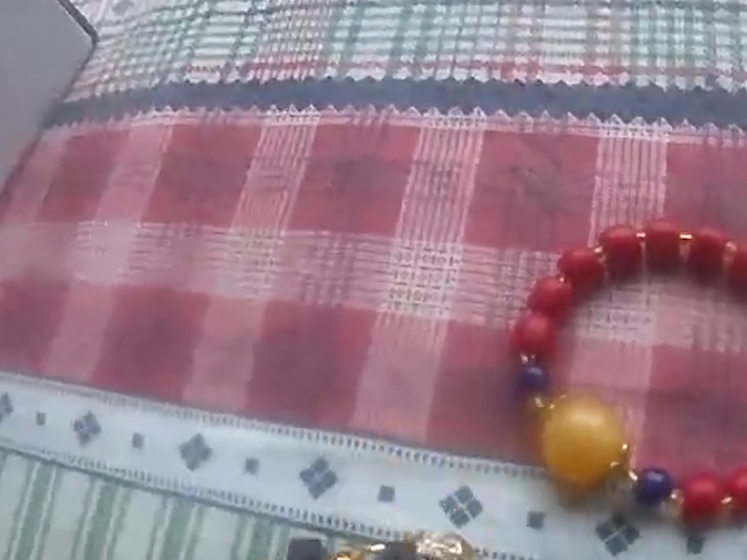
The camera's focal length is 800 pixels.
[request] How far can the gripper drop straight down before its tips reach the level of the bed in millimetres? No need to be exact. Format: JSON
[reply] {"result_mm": 35}
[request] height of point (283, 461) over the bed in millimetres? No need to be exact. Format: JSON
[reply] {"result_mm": 0}
